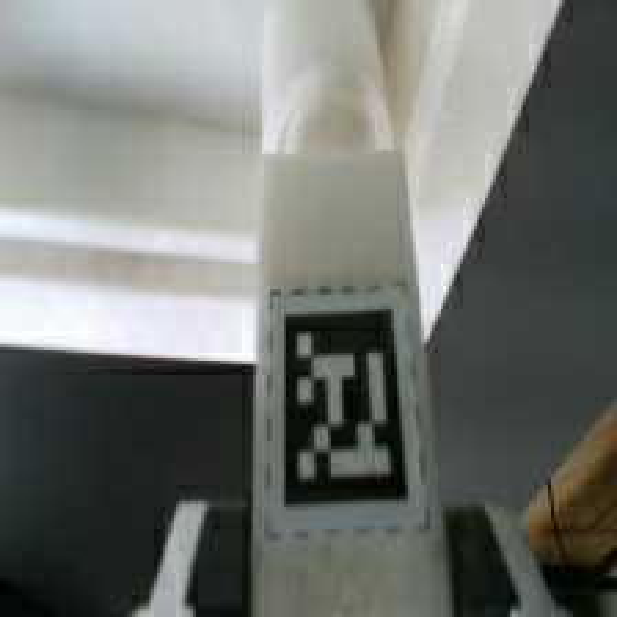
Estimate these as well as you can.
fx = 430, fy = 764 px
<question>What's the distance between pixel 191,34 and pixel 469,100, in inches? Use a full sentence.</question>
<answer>The direct distance between pixel 191,34 and pixel 469,100 works out to 3.0 inches.</answer>
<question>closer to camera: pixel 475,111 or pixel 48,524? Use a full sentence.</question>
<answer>Between pixel 475,111 and pixel 48,524, the one that comes first in depth is pixel 475,111.</answer>
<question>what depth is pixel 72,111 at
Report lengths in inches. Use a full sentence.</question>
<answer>The distance between the camera and pixel 72,111 comes out to 5.2 inches.</answer>
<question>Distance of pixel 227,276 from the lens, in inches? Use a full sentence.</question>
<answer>From the viewpoint of this photo, pixel 227,276 is 5.3 inches away.</answer>
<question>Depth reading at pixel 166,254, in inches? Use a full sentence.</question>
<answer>The distance between the camera and pixel 166,254 comes out to 5.2 inches.</answer>
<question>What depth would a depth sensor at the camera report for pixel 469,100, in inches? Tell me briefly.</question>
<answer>The scene depth at pixel 469,100 is 4.2 inches.</answer>
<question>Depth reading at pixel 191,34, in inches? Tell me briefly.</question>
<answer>The picture puts pixel 191,34 at a depth of 4.9 inches.</answer>
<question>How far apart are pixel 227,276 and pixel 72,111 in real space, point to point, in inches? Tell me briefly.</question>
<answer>Straight-line distance, pixel 227,276 to pixel 72,111: 2.1 inches.</answer>
